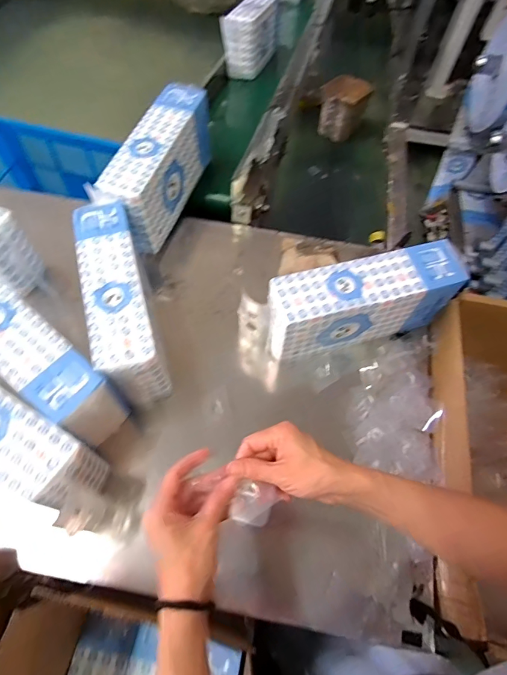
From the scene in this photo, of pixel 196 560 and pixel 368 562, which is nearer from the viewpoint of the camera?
pixel 196 560

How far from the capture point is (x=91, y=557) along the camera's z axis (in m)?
0.738

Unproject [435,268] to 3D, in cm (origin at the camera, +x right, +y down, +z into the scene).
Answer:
(31.2, -11.9, 67.3)

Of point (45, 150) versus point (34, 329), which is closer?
point (34, 329)

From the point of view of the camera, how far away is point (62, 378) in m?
0.556

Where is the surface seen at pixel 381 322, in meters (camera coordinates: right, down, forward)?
(0.234, -0.028, 0.719)

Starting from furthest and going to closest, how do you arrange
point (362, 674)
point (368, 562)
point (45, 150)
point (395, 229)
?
point (395, 229) → point (45, 150) → point (368, 562) → point (362, 674)

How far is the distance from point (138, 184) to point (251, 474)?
56.0 cm

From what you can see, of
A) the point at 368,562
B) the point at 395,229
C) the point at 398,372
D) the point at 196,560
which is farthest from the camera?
the point at 395,229

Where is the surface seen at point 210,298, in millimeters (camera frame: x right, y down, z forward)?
(-90, -83, 823)

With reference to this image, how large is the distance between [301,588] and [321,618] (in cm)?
4.6

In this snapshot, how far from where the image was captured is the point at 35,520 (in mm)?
710

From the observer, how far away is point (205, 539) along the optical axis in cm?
37.0

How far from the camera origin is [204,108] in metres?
0.866

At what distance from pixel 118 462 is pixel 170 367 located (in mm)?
198

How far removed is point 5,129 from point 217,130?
98.0 cm

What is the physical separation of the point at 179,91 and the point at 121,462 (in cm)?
79.5

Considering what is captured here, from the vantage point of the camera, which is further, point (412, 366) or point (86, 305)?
point (412, 366)

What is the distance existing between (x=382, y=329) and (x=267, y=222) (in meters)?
1.117

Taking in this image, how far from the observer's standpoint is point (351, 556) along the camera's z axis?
61.7cm

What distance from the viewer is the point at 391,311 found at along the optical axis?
690 mm

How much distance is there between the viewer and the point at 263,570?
0.607 meters

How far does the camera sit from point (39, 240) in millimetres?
886
